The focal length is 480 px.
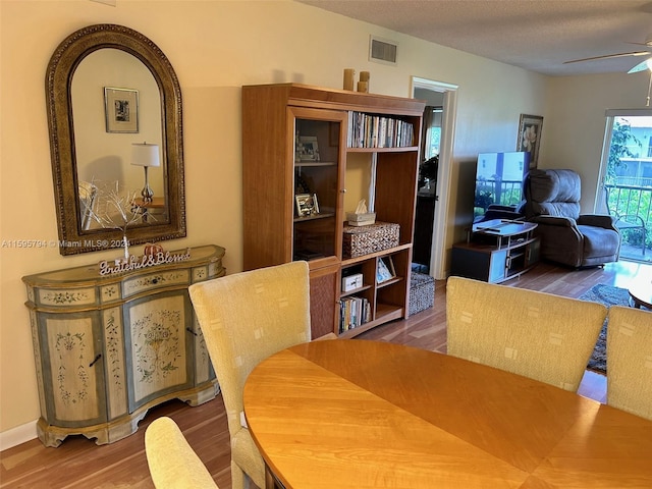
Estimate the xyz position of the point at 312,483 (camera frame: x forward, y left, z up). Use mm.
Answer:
(1039, 29, -512)

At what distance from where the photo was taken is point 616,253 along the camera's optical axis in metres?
5.95

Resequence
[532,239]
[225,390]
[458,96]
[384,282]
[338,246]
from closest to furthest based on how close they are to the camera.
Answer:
1. [225,390]
2. [338,246]
3. [384,282]
4. [458,96]
5. [532,239]

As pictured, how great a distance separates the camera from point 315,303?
313 centimetres

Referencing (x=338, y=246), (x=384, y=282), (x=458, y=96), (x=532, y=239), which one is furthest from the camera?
(x=532, y=239)

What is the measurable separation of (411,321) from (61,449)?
2.65 m

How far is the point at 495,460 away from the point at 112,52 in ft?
7.67

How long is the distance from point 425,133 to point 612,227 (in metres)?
2.70

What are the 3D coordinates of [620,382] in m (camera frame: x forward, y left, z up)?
(1.49, -0.91, -0.43)

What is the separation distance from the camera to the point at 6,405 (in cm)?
226

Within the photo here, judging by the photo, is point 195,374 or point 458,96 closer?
point 195,374

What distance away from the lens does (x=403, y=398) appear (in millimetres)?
1400

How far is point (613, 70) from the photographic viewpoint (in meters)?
5.98

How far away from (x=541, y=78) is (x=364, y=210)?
403 cm

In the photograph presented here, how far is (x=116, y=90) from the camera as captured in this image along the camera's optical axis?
2.36 m

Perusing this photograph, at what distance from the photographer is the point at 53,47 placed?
2.14 m

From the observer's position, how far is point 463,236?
215 inches

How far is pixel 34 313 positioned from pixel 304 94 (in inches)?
68.1

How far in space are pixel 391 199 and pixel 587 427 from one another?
2.79m

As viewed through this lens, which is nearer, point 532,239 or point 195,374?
point 195,374

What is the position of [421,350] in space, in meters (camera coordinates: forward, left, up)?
(1.74, -0.34, -0.38)

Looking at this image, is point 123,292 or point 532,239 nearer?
point 123,292

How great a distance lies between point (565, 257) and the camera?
5734 mm
